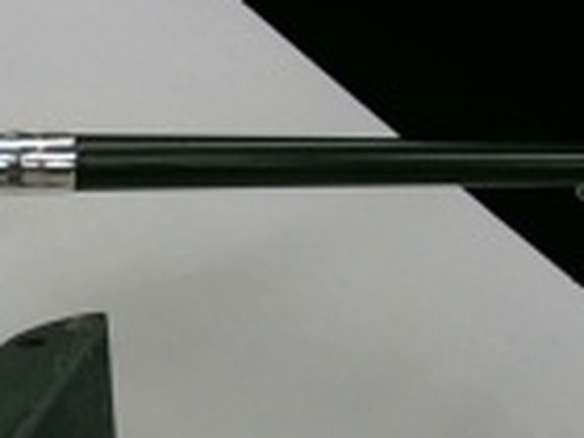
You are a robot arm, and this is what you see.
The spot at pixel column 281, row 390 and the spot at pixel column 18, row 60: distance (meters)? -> 0.179 m
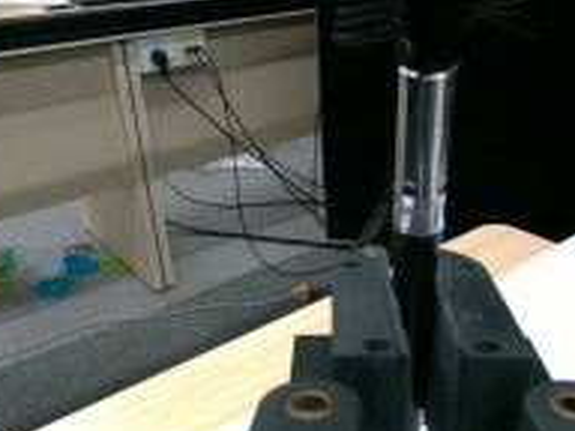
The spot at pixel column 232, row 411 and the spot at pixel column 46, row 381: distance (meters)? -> 1.322 m
